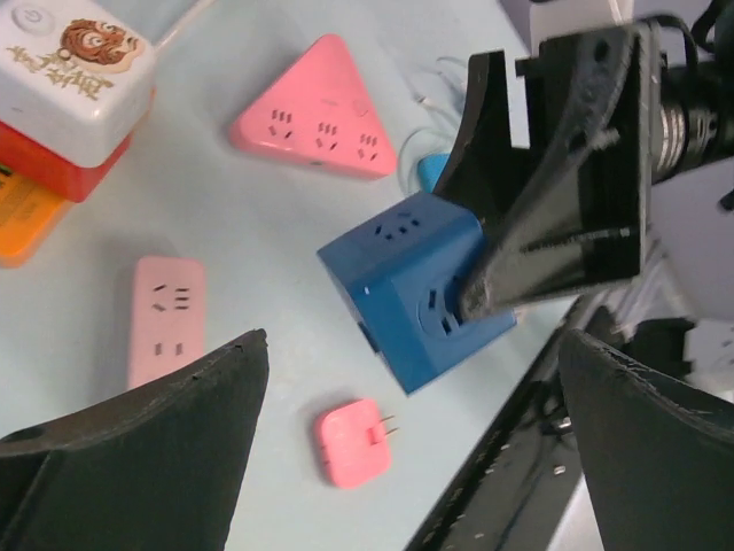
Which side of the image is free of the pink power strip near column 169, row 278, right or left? Right
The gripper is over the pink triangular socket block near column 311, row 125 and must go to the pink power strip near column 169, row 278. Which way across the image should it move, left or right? Left
